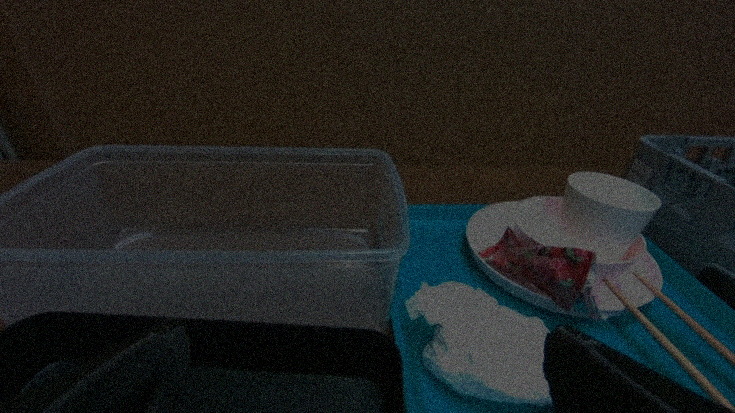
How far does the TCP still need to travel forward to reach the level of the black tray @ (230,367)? Approximately 0.122 metres.
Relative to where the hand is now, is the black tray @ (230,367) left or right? Left.
